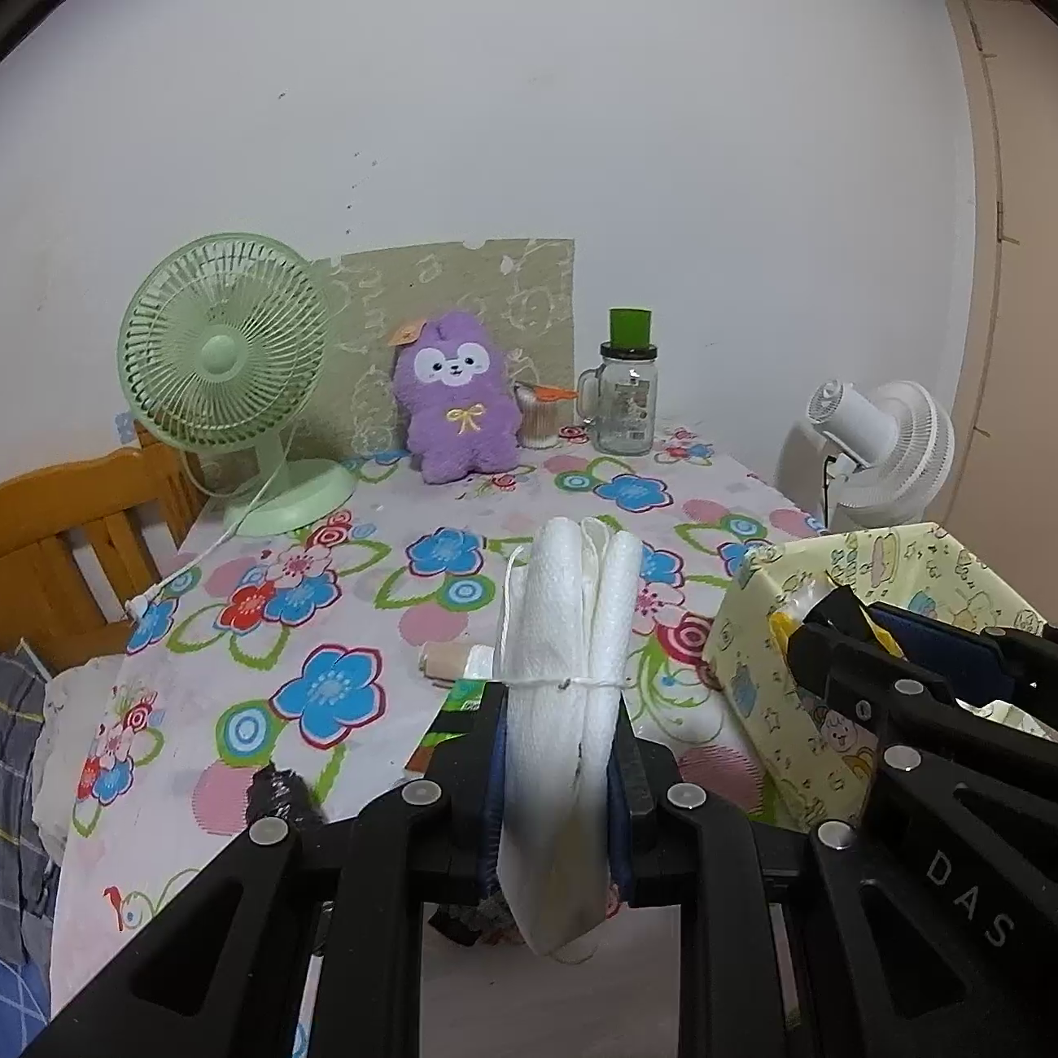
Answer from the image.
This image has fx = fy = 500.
<question>What does the purple plush toy measure across?</question>
<answer>4.9 inches</answer>
<question>Let me check the distance from the green cap seen at (x=629, y=325) to the box seen at (x=819, y=758).</question>
<answer>20.4 inches</answer>
<question>What's the depth of the box seen at (x=819, y=758) in this frame?</question>
<answer>7.9 inches</answer>
<question>What is the depth value of the green desk fan seen at (x=222, y=351)?</question>
<answer>13.3 inches</answer>
<question>How do the purple plush toy and the white floor fan seen at (x=891, y=439) compare, which is closer to the camera?</question>
<answer>The purple plush toy</answer>
<question>Depth to the green cap, please.</question>
<answer>21.6 inches</answer>
